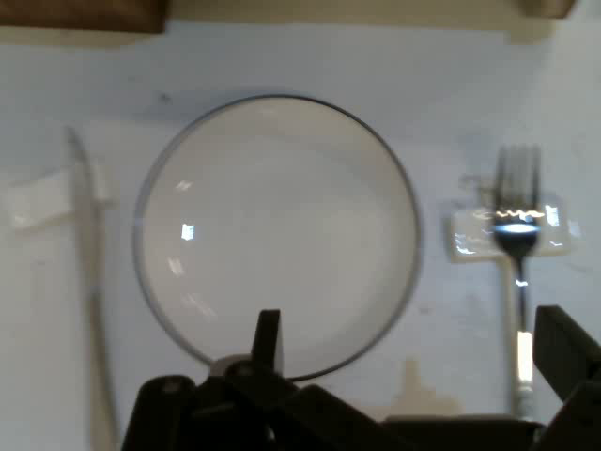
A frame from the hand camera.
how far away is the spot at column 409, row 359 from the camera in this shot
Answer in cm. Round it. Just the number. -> 36
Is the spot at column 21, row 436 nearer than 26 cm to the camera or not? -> no
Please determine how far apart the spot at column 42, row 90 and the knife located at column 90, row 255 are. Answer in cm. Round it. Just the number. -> 14
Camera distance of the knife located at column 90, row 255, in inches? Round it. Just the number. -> 16
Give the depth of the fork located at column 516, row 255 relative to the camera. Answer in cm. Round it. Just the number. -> 36
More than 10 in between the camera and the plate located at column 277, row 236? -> yes
